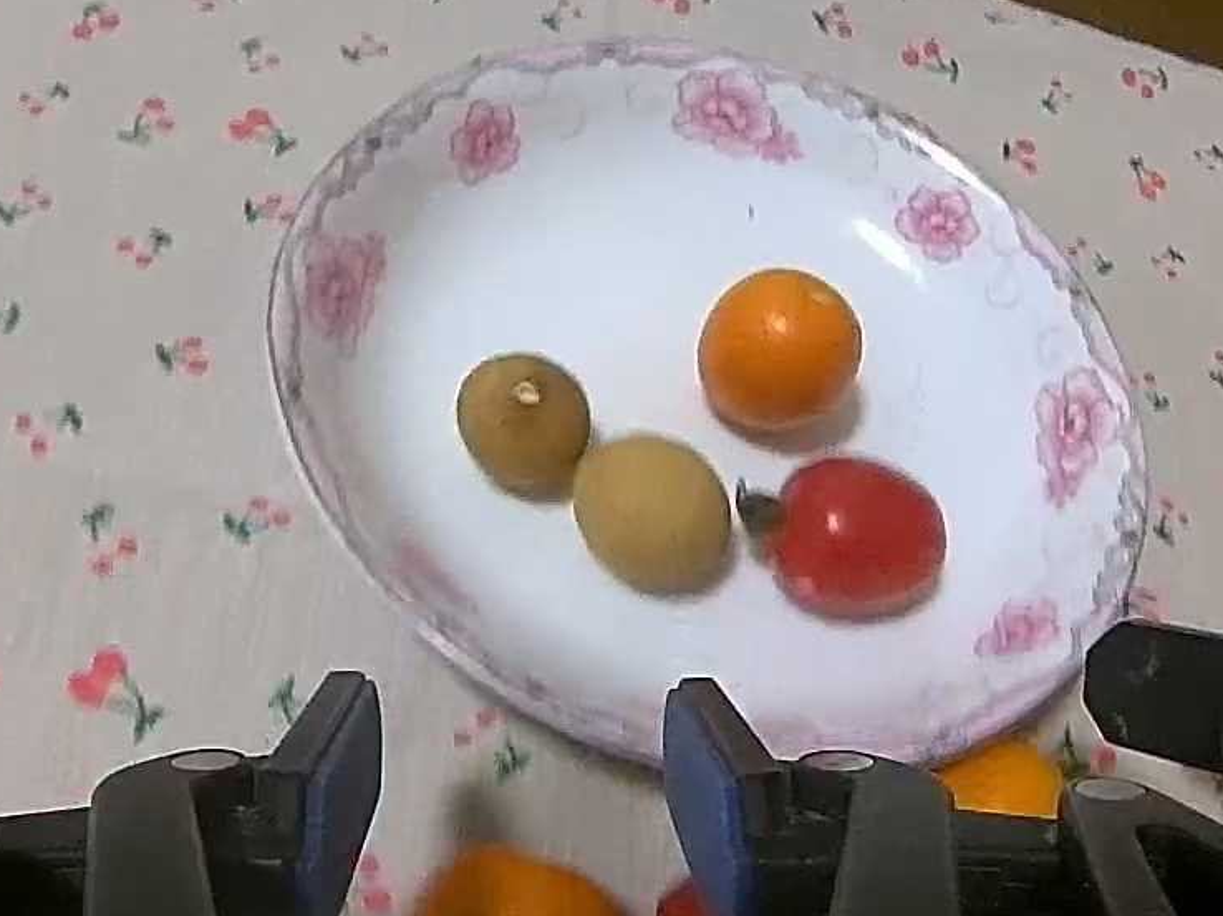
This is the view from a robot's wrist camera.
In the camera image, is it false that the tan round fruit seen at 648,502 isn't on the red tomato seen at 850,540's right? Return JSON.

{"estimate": "no"}

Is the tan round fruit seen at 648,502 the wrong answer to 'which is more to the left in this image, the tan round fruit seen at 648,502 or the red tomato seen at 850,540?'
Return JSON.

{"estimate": "no"}

